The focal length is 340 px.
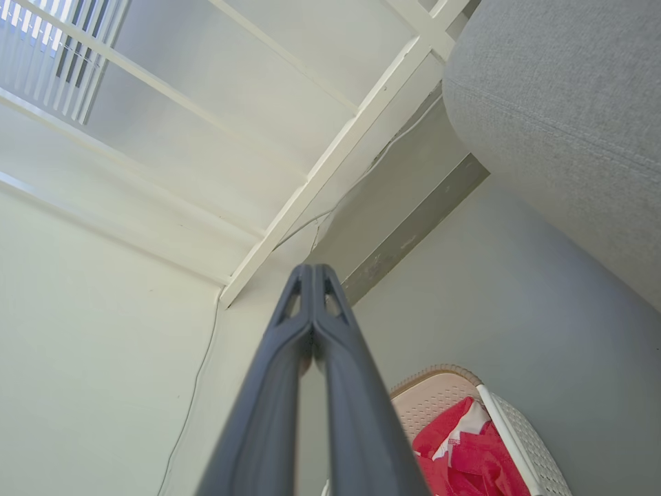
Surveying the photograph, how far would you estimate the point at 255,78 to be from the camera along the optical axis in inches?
33.02

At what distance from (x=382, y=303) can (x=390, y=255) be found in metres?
0.108

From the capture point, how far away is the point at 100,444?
0.771 m

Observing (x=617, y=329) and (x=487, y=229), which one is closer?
(x=617, y=329)

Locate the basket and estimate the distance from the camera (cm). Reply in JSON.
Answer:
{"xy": [531, 447], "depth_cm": 34.0}

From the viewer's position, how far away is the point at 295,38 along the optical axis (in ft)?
2.693

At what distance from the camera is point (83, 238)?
79.4 centimetres

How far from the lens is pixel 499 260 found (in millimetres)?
575

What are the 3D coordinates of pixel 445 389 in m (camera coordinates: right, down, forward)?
(0.145, 0.179, 0.439)

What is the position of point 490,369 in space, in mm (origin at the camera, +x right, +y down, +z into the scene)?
(230, 176, 505)

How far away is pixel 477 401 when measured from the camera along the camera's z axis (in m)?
0.445

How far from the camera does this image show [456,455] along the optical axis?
0.400 metres

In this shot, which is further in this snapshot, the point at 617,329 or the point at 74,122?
the point at 74,122

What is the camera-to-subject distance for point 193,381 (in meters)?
0.902

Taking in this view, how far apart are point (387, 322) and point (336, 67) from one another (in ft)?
2.128

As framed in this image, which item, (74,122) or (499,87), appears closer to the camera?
(499,87)

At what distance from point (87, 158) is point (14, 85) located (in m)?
0.211

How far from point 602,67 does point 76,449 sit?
3.623 feet
